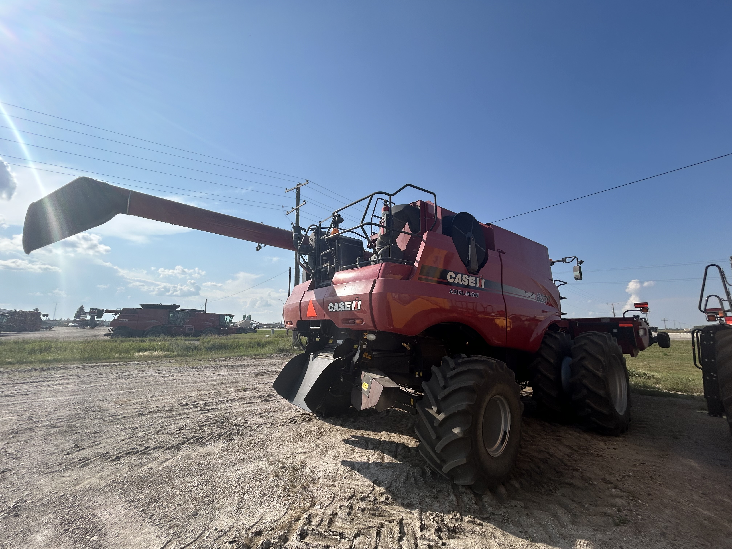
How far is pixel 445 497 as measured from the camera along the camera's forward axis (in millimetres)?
3076

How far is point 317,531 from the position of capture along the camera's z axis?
251 centimetres

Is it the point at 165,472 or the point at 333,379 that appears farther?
the point at 333,379

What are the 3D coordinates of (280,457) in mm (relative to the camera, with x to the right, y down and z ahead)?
(-943, 2009, 3826)

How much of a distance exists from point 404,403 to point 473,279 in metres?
1.66

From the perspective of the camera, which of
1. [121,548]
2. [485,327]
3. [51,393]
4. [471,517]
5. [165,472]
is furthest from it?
[51,393]

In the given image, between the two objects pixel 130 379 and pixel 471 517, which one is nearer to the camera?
pixel 471 517

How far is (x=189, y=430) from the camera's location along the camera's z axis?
4.64 metres

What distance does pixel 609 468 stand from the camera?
3.74 meters

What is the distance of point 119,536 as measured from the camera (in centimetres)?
242

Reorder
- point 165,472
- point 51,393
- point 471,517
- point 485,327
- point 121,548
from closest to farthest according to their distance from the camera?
point 121,548, point 471,517, point 165,472, point 485,327, point 51,393

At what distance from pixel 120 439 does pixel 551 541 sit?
186 inches

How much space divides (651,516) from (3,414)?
8.23m

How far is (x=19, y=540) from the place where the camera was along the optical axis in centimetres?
235

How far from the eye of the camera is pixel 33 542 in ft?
7.68

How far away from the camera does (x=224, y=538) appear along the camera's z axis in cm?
239

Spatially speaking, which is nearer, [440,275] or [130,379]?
[440,275]

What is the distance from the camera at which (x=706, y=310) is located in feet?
19.7

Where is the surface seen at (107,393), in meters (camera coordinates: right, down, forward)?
(-5.11, 2.35, 6.87)

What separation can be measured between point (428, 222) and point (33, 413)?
261 inches

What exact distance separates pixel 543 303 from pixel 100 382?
9533mm

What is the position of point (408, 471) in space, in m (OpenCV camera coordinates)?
(0.43, 2.01, 3.55)

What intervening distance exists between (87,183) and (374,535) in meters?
6.19
